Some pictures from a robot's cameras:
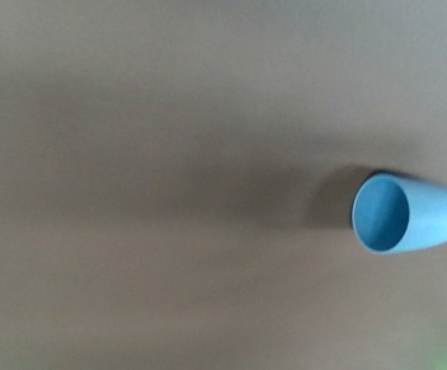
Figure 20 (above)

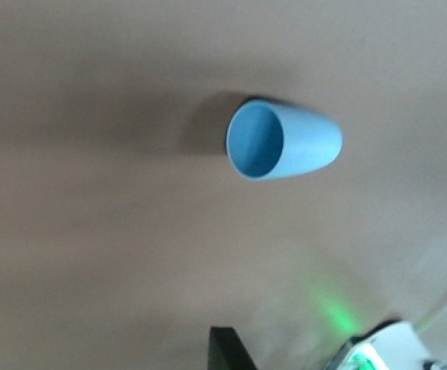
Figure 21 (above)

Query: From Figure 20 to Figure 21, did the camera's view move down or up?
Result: Down.
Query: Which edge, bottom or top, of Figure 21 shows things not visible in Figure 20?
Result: Bottom.
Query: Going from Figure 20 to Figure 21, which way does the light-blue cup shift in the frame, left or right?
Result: Left.
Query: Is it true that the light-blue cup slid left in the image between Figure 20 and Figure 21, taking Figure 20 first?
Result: Yes.
